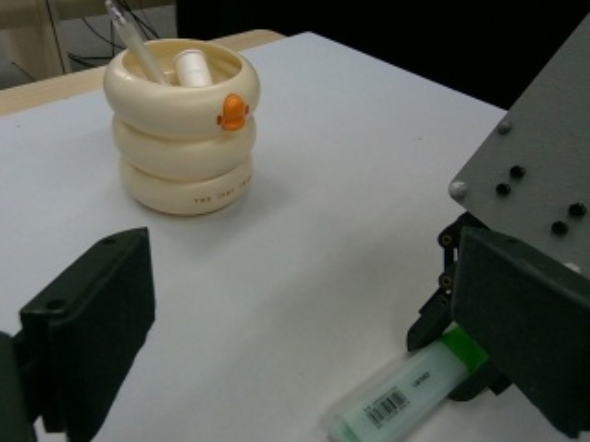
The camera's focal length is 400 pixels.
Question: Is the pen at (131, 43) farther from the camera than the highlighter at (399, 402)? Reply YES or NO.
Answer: YES

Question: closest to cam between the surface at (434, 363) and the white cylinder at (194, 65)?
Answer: the surface at (434, 363)

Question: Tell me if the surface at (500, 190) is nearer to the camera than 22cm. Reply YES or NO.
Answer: YES

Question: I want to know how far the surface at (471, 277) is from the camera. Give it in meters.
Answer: 0.093m

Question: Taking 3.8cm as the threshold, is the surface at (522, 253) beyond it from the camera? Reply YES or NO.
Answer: YES

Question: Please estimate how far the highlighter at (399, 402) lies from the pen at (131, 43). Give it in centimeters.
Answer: 26.7cm

